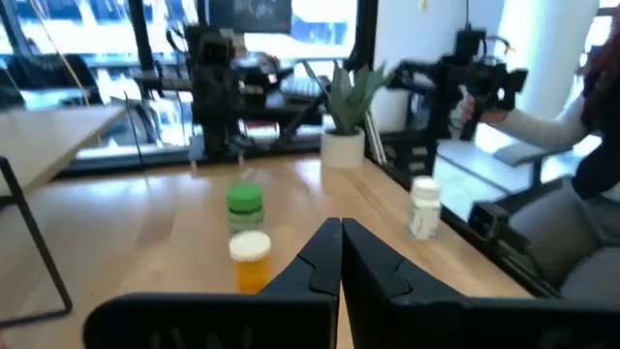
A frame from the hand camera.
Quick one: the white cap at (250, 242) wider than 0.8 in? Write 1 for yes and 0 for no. 1
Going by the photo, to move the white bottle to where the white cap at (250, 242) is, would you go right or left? left
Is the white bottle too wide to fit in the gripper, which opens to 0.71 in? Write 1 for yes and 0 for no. 1
